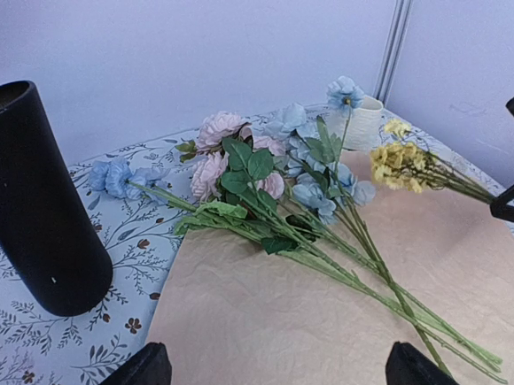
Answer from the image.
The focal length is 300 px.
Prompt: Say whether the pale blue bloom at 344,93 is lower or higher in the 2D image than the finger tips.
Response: The pale blue bloom at 344,93 is higher in the 2D image.

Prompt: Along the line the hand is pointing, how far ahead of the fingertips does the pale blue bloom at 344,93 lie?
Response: 39.6 cm or so.

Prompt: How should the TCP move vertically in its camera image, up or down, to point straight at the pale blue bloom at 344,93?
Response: The gripper should go up.

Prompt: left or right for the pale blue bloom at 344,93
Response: The answer is right.

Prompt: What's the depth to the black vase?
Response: The camera is 18.5 cm from the black vase.

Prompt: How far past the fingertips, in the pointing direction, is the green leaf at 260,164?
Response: Roughly 28.2 cm.

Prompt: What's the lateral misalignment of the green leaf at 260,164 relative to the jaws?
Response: Roughly 2.1 cm to the left for the green leaf at 260,164.

